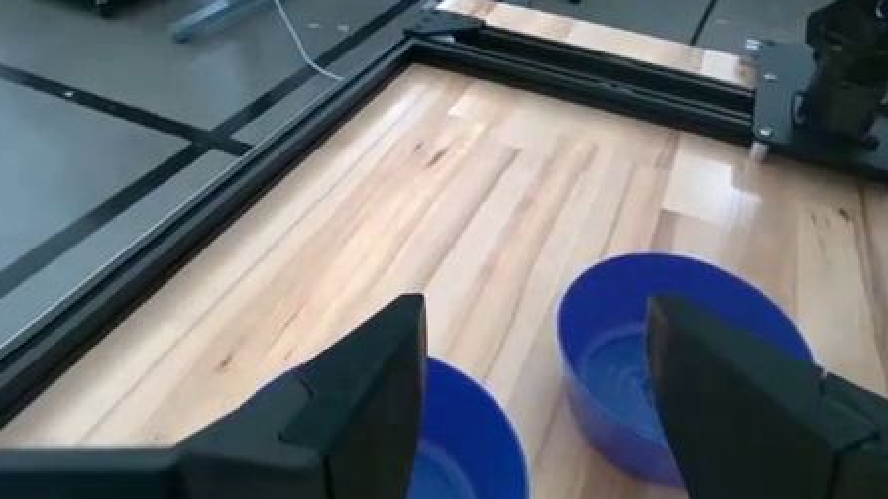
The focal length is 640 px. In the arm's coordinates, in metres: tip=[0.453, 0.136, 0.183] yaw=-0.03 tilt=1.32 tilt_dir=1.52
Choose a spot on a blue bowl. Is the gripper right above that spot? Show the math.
Blue bowl: at (611, 290)
Spot straight below the gripper: below the image
Error right in the image ≈ 0.070 m
Error up in the image ≈ 0.180 m
Image right, in the arm's axes = (cos(yaw), sin(yaw)) = (cos(-0.03), sin(-0.03)) = (1.000, -0.030)
Image up, in the arm's axes = (-sin(yaw), cos(yaw)) = (0.030, 1.000)
Move = error right × image right + error up × image up = 0.070 × (1.000, -0.030) + 0.180 × (0.030, 1.000) = (0.075, 0.178) m
Goal = tip + move = (0.453, 0.136) + (0.075, 0.178) = (0.528, 0.314) m
Distance to move = √(0.075² + 0.178²) = 0.193 m
Lined up (within 0.02 m)? 0.193 ≥ 0.02, so no
